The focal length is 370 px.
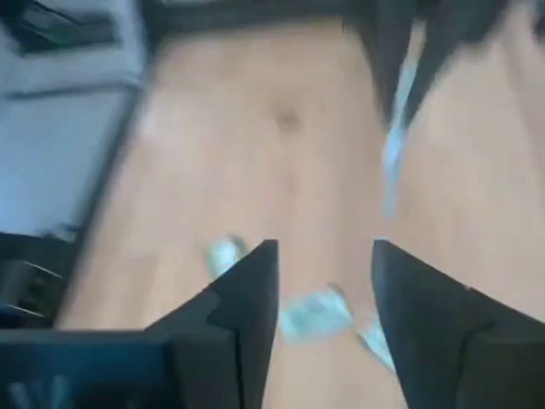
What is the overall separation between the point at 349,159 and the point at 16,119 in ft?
1.869

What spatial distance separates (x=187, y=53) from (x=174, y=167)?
222 millimetres

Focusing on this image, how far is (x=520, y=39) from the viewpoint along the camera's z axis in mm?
424

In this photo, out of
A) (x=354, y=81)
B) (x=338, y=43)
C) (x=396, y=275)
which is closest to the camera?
(x=396, y=275)

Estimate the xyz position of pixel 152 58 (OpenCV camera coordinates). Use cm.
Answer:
(-19.0, -23.2, 59.2)

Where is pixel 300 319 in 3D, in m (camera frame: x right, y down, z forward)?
(0.025, 0.100, 0.322)

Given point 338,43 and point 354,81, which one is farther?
point 338,43

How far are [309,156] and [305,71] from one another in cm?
14.3

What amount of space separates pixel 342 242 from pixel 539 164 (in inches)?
8.04

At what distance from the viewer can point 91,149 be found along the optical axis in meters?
0.514

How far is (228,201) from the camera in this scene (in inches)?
16.05

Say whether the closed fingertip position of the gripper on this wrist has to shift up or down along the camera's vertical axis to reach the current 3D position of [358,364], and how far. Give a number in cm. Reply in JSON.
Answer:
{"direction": "down", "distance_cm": 11.0}

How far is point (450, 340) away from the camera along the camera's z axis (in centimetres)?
6.4

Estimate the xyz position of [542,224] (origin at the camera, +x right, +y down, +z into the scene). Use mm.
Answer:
(237, 17, 312)

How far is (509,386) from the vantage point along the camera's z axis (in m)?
0.050

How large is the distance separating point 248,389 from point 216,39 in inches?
23.04

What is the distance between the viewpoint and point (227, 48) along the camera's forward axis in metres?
0.554

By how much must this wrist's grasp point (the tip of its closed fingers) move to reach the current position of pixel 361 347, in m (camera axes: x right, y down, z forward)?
(0.057, 0.099, 0.190)

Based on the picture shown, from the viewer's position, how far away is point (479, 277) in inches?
11.92

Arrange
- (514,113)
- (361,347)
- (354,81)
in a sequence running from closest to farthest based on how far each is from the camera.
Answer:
(361,347) → (514,113) → (354,81)

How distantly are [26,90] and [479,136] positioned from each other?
72.7 cm

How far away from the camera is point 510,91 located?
0.390 meters

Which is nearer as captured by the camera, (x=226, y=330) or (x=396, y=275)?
(x=226, y=330)

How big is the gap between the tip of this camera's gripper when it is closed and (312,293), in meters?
0.233

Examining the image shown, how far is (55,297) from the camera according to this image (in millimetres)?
383

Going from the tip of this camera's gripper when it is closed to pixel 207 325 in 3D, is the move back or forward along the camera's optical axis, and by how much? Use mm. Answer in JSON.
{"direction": "back", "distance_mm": 46}
